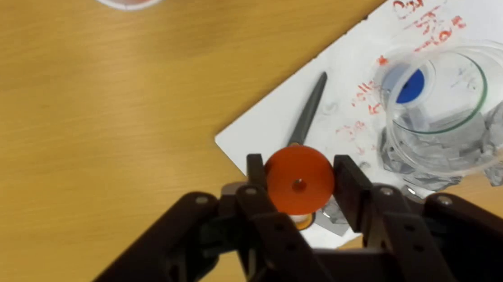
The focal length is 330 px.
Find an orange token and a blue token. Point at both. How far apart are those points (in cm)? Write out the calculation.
Orange token: at (299, 167), depth: about 16.0 cm
Blue token: at (411, 87), depth: about 31.5 cm
Offset in the image plane: about 14.7 cm
Depth offset = 31.5 - 16.0 = 15.5 cm
Distance = sqrt(offset in the image plane^2 + depth offset^2) = sqrt(14.7^2 + 15.5^2) = 21.4 cm
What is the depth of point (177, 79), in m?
0.353
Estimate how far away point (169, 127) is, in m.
0.373
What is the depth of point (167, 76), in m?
0.353
